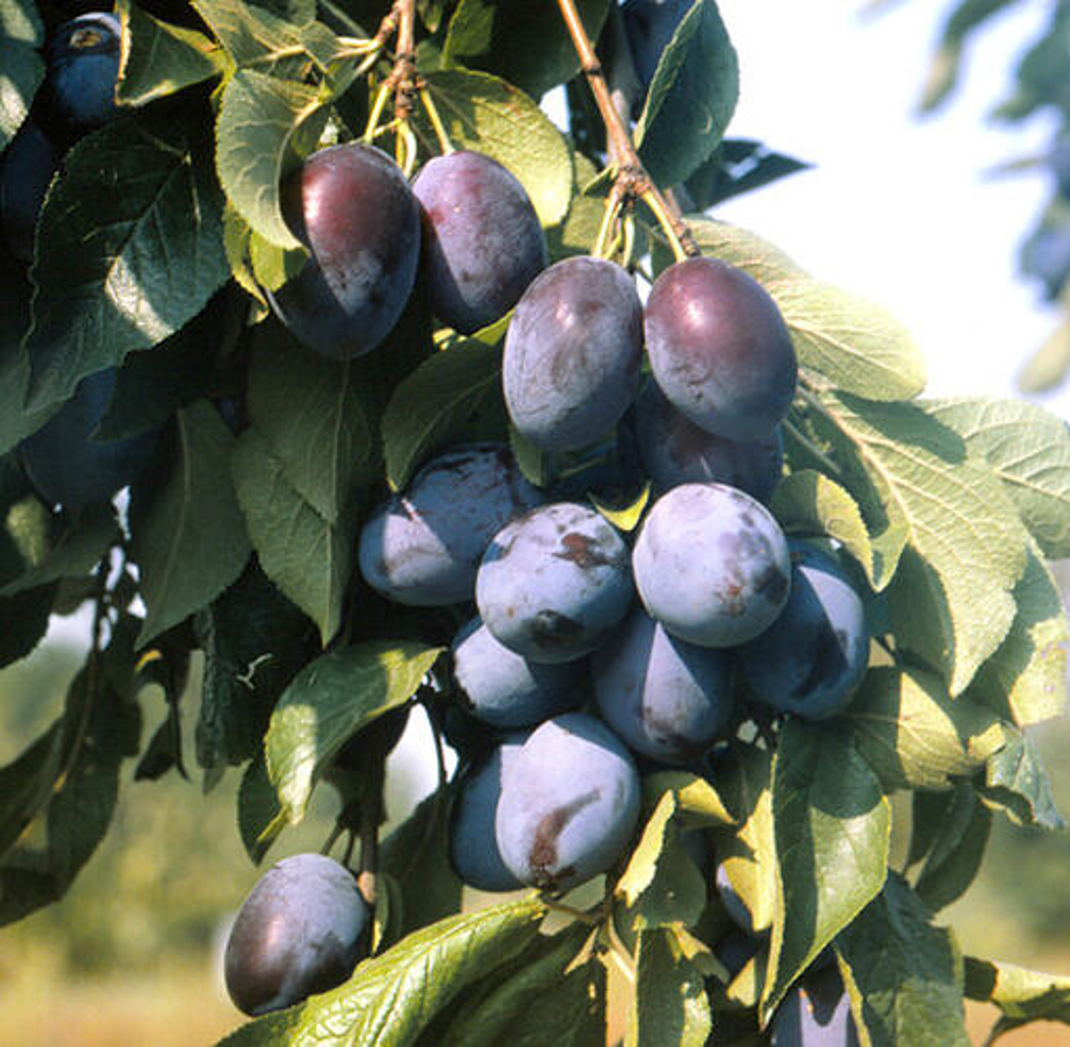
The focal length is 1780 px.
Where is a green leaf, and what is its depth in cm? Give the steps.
Location: (821, 847)
Opposite edges: (771, 1012), (836, 733)
Size in pixels = √((836 - 771)² + (1012 - 733)²) = 286 px
Physical size ≈ 6.3 cm
Distance from the camera = focal length · physical size / size in pixels = 1780 · 6.3 / 286 = 39.2 cm
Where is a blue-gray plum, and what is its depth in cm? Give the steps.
Location: (350, 250)
Opposite edges: (340, 359), (359, 143)
Size in pixels = √((359 - 340)² + (359 - 143)²) = 217 px
Physical size ≈ 4.6 cm
Distance from the camera = focal length · physical size / size in pixels = 1780 · 4.6 / 217 = 37.7 cm
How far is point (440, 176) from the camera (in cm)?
40.5
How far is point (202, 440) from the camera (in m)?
0.435
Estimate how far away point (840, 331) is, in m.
0.423
